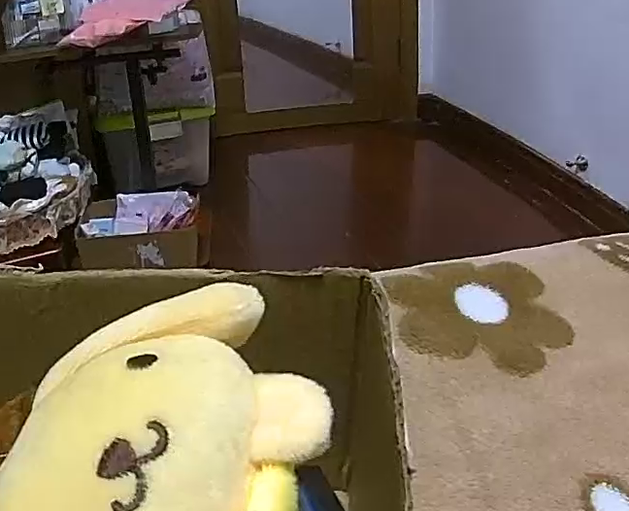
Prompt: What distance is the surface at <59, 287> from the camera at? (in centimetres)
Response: Depth: 18.8 cm.

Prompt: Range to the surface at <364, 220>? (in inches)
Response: It's about 60.1 in away.

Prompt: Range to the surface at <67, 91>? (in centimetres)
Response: It's about 133.3 cm away.

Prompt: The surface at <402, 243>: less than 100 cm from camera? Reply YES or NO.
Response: NO

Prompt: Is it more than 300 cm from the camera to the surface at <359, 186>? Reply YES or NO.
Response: NO

